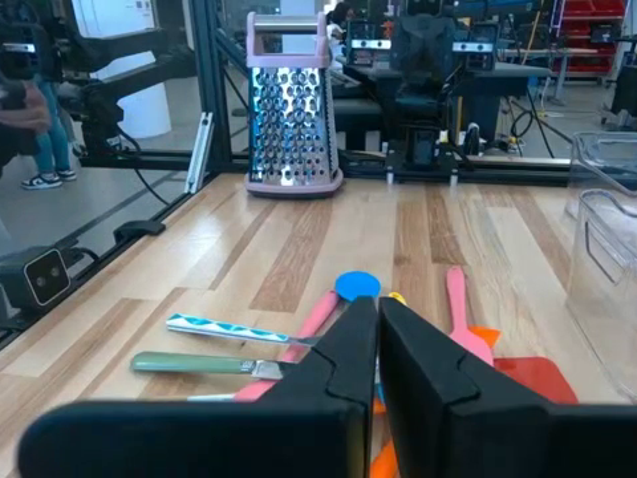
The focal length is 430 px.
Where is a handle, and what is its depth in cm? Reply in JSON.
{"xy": [147, 360], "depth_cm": 33.2}
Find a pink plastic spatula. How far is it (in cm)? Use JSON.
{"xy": [455, 279], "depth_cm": 44.6}
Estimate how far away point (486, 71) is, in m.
0.54
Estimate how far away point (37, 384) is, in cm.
32.2
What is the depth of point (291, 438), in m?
0.04
